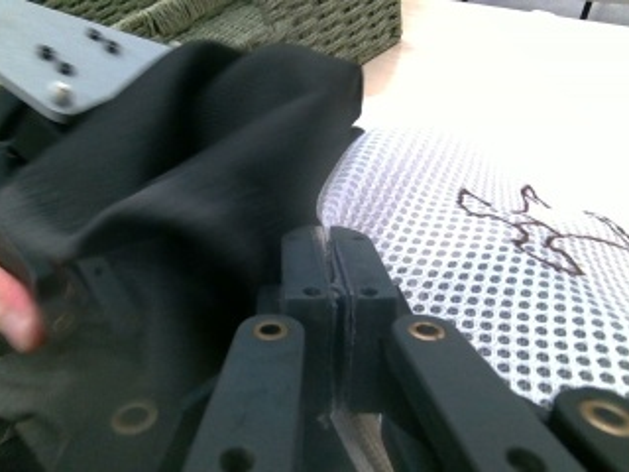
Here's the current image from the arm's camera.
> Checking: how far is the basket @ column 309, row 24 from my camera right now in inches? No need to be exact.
13 inches
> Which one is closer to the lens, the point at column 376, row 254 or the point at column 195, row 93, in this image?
the point at column 376, row 254
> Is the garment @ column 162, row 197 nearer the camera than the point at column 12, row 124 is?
yes
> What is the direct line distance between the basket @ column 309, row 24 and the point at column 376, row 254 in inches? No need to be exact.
12 inches
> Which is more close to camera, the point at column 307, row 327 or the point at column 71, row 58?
the point at column 307, row 327
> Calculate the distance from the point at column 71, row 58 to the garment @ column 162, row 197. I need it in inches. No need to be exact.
3 inches
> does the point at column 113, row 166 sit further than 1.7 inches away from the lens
yes
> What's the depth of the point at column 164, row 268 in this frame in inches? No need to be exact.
4 inches
